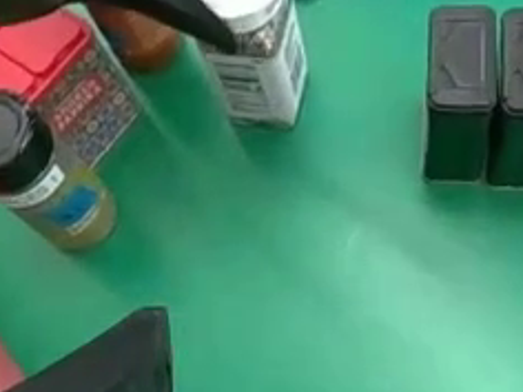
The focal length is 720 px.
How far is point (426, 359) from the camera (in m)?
0.365
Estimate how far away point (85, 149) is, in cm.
41.6
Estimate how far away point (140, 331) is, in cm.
9.5
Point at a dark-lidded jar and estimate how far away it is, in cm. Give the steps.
Position in the image: (7, 153)
Endpoints: (5, 205), (59, 140)
Apparent size = √((59 − 5)² + (205 − 140)²) = 85 px
True size ≈ 4.0 cm
Depth = focal length × true size / apparent size = 720 × 4.0 / 85 = 33.9 cm
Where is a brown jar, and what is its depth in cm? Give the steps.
Position in the image: (145, 43)
Endpoints: (94, 21), (171, 59)
Apparent size = √((171 − 94)² + (59 − 21)²) = 86 px
True size ≈ 5.2 cm
Depth = focal length × true size / apparent size = 720 × 5.2 / 86 = 43.5 cm
